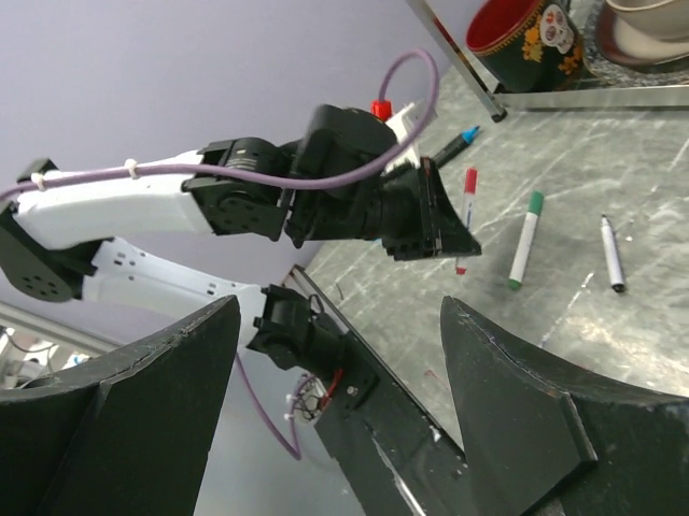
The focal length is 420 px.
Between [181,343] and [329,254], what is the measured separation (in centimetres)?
69.7

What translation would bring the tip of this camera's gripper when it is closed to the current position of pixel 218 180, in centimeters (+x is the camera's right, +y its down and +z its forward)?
(-10.3, -8.0, 18.9)

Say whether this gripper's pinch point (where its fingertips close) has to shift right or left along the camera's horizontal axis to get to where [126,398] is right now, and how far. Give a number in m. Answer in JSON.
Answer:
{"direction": "left", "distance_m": 0.037}

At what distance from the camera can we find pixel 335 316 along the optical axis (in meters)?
0.68

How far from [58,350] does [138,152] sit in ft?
1.52

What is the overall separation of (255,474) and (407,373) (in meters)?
0.30

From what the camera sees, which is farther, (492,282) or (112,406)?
(492,282)

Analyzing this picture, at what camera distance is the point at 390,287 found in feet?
2.02

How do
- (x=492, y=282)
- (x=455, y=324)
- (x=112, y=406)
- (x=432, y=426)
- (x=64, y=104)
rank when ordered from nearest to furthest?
(x=112, y=406)
(x=455, y=324)
(x=432, y=426)
(x=492, y=282)
(x=64, y=104)

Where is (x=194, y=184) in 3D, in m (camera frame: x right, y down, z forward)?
(-0.127, -0.058, 0.340)

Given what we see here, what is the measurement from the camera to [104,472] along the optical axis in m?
0.07

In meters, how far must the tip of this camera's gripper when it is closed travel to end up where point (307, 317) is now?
0.41

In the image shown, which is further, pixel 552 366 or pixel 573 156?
pixel 573 156

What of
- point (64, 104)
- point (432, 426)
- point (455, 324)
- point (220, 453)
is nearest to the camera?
point (455, 324)

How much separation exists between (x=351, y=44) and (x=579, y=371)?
0.80m

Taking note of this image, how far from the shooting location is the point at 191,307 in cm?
48.4

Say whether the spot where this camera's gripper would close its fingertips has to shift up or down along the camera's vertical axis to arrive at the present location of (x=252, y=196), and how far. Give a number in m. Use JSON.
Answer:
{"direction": "up", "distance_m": 0.066}

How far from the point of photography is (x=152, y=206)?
1.184ft

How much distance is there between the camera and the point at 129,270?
45.5 cm

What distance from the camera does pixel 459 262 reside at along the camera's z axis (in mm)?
490

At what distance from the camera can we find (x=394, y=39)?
80.1 centimetres

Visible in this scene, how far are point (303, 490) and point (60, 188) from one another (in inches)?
17.31

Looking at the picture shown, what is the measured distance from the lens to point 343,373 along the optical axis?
1.900ft

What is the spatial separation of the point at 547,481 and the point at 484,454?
3.4 centimetres

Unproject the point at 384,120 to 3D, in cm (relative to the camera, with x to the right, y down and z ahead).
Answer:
(3.3, -13.9, 43.5)

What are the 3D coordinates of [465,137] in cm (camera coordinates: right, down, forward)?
(17.2, -18.2, 64.3)

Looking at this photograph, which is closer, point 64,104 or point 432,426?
point 432,426
